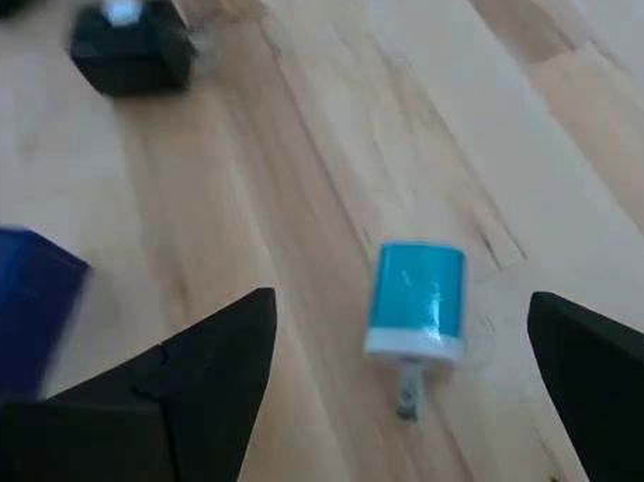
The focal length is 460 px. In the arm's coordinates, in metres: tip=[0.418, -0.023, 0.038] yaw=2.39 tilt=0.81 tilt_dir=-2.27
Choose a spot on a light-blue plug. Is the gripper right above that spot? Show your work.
Light-blue plug: pixel (421, 288)
Where the gripper would land: (403, 332)
Gap right in the picture ≈ 0.005 m
Gap up in the picture ≈ 0.013 m
Picture right, in the arm's axes = (cos(yaw), sin(yaw)) = (cos(2.39), sin(2.39)) = (-0.731, 0.683)
Picture up, in the arm's axes = (-sin(yaw), cos(yaw)) = (-0.683, -0.731)
Move = gap right · picture right + gap up · picture up = 0.005 · (-0.731, 0.683) + 0.013 · (-0.683, -0.731) = (-0.013, -0.006) m
Target = tip + move = (0.418, -0.023) + (-0.013, -0.006) = (0.405, -0.029) m
Distance to move = √((-0.013)² + (-0.006)²) = 0.014 m
Lined up (within 0.02 m)? 0.014 < 0.02, so yes
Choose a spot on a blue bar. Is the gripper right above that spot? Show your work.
Blue bar: pixel (16, 314)
Where the gripper would land: (403, 332)
Gap right in the picture ≈ -0.121 m
Gap up in the picture ≈ 0.008 m
Picture right, in the arm's axes = (cos(yaw), sin(yaw)) = (cos(2.39), sin(2.39)) = (-0.731, 0.683)
Picture up, in the arm's axes = (-sin(yaw), cos(yaw)) = (-0.683, -0.731)
Move = gap right · picture right + gap up · picture up = -0.121 · (-0.731, 0.683) + 0.008 · (-0.683, -0.731) = (0.083, -0.088) m
Target = tip + move = (0.418, -0.023) + (0.083, -0.088) = (0.501, -0.111) m
Distance to move = √(0.083² + (-0.088)²) = 0.121 m
Lined up (within 0.02 m)? 0.121 ≥ 0.02, so no
